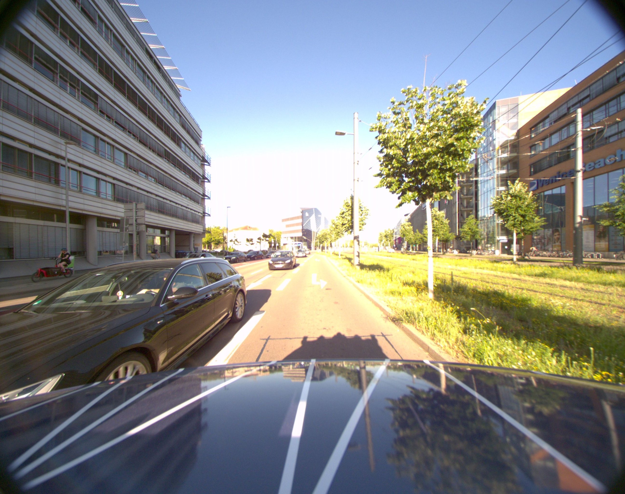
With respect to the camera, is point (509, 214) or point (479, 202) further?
point (479, 202)

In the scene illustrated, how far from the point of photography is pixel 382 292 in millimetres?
7200

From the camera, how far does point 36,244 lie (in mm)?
13894

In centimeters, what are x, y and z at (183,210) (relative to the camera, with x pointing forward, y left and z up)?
(3085, 1837, 540)

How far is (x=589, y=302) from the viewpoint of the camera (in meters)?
7.04

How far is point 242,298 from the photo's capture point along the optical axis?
509cm

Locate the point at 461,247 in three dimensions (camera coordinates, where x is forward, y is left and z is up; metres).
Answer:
(55.73, -37.57, 0.52)

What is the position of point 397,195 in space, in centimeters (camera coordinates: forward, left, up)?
(596, -229, 145)

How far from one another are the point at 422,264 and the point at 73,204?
27992 mm

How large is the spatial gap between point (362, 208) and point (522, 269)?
36.0 feet

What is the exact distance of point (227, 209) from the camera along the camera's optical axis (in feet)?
117

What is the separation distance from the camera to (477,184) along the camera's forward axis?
53994mm

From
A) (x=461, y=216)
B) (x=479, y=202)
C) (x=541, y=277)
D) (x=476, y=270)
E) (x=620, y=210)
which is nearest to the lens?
(x=541, y=277)

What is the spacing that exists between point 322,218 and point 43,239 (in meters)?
62.7

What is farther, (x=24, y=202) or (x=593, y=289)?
(x=24, y=202)

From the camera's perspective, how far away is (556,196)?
3739 cm

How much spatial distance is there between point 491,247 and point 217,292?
179 ft

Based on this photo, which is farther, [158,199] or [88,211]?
[158,199]

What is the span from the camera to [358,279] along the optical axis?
9.70 meters

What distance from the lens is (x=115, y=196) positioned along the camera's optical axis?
18.8 meters

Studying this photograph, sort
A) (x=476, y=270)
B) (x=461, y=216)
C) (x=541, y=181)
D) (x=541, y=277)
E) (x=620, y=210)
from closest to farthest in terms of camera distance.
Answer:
(x=541, y=277), (x=476, y=270), (x=620, y=210), (x=541, y=181), (x=461, y=216)

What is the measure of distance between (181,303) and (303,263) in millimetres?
20853

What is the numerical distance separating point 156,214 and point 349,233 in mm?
21842
